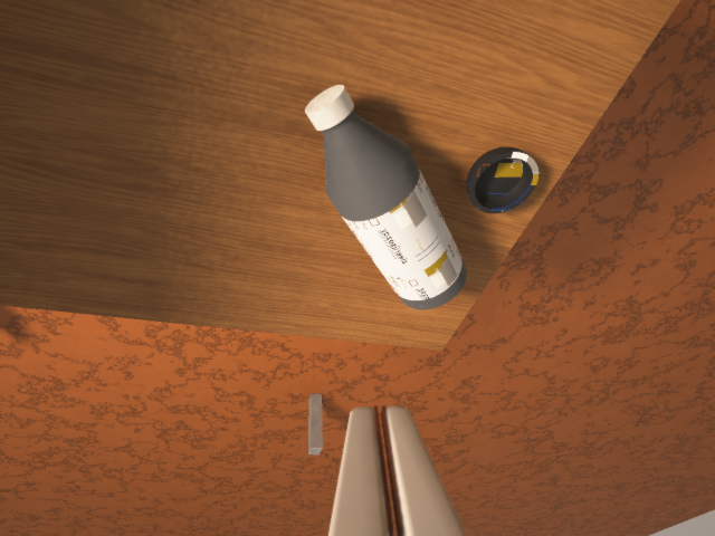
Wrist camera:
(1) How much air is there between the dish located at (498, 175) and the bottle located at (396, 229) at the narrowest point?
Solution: ~0.03 m
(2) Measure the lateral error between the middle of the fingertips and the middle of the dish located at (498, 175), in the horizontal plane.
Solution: ~0.15 m
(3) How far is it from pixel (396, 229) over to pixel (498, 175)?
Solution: ~0.12 m
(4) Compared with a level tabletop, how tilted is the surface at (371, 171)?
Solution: ~32 degrees
